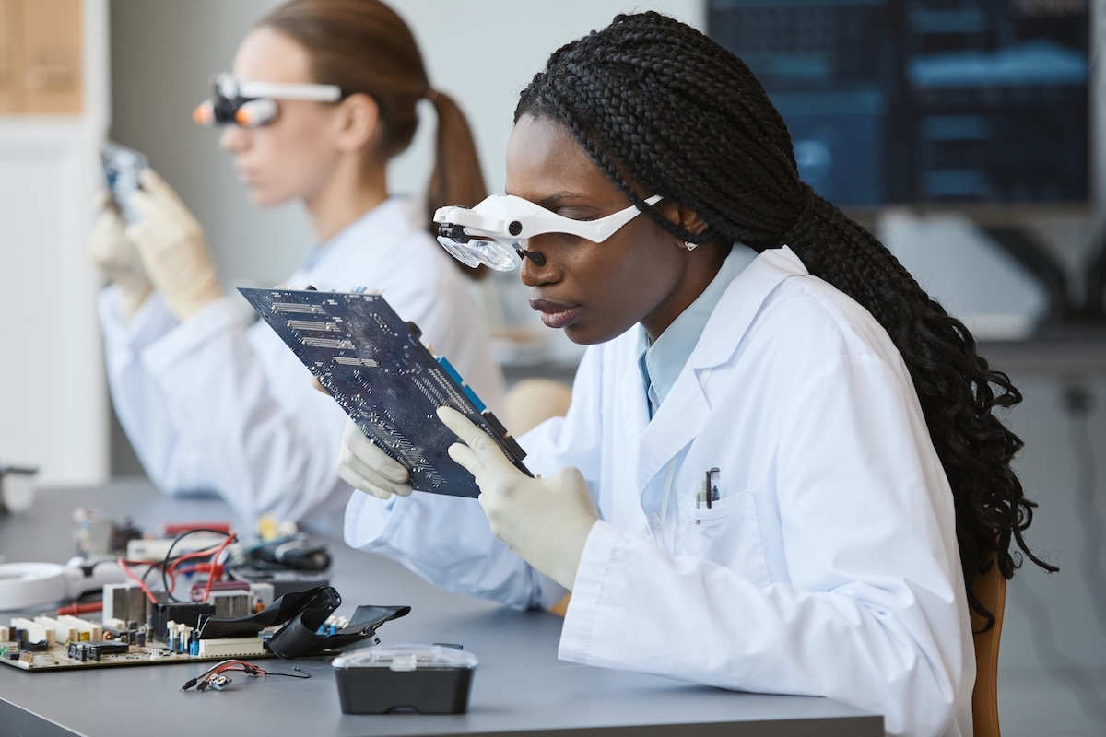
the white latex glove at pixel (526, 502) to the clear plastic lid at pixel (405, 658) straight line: 0.2 meters
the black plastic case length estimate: 0.1 meters
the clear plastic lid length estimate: 0.1 meters
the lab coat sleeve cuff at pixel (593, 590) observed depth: 1.4 meters
